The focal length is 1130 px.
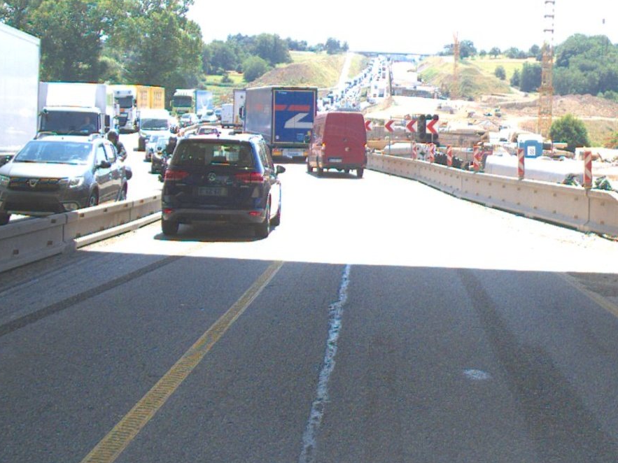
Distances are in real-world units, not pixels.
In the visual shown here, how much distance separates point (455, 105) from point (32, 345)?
3653 cm

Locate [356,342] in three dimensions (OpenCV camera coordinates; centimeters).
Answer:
(38, 84, 908)

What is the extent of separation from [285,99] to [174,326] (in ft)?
175

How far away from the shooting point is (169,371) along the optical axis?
25.7ft

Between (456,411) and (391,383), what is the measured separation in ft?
2.67

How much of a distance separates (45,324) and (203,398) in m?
3.37

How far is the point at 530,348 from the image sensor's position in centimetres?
875

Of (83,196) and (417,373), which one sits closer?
(417,373)

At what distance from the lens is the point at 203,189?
17748mm

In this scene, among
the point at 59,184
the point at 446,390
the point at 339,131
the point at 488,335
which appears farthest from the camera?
the point at 339,131

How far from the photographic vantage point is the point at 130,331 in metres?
9.63

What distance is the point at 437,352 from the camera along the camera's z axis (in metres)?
8.69

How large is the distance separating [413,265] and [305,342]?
6060 mm

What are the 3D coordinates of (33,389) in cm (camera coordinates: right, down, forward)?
(-170, 93, 733)

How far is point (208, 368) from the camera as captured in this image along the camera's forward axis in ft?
26.3

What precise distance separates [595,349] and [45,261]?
27.5ft

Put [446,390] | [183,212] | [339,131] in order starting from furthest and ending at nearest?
[339,131] → [183,212] → [446,390]

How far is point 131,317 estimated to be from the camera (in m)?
10.3

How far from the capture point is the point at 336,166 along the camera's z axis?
4667 centimetres

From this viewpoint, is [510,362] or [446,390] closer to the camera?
[446,390]

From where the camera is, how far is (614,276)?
13789mm

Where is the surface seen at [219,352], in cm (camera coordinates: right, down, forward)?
(-66, 86, 872)

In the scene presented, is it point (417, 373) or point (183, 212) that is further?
point (183, 212)
